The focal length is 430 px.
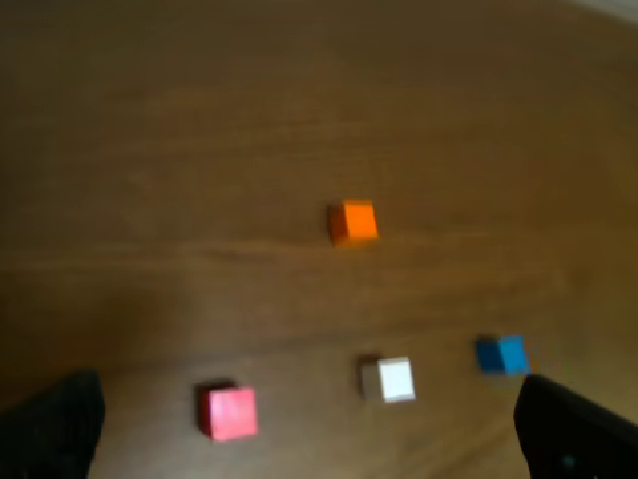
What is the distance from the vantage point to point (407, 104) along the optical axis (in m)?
0.433

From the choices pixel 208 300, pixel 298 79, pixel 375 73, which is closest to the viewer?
pixel 208 300

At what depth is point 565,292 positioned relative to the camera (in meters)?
0.444

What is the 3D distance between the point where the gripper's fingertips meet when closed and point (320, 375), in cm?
21.5

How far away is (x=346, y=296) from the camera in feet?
1.087

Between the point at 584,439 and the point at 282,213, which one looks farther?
the point at 282,213

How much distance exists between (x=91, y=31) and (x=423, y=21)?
0.347 meters

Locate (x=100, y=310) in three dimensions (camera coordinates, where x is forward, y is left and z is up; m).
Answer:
(0.256, 0.133, -0.043)

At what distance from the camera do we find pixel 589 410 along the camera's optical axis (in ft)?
0.250

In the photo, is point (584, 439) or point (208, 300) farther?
point (208, 300)

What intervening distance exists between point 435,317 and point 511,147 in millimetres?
237

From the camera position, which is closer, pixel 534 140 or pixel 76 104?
pixel 76 104

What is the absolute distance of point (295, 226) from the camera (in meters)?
0.332

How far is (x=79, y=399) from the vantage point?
0.088 meters

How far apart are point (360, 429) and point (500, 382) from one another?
0.143 m

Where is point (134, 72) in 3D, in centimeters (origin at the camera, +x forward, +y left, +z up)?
(31.5, 13.7, 12.4)

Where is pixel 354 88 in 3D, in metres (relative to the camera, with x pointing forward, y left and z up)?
(0.408, -0.033, 0.142)

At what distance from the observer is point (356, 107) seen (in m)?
0.401

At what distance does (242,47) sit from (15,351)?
283 millimetres

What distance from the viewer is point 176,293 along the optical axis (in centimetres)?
27.9

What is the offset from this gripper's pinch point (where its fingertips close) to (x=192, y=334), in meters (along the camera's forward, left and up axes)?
(0.177, 0.078, -0.025)

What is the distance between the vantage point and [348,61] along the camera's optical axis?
41.5 centimetres

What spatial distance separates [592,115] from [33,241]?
652 millimetres

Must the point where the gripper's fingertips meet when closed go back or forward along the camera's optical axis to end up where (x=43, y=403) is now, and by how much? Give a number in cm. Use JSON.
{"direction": "back", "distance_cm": 1.8}

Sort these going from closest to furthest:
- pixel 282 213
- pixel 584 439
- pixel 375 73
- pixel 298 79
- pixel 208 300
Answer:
pixel 584 439
pixel 208 300
pixel 282 213
pixel 298 79
pixel 375 73

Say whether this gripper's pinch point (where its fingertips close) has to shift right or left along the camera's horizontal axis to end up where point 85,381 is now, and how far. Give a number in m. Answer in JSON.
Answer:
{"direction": "left", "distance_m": 0.048}

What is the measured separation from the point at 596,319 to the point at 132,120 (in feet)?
1.561
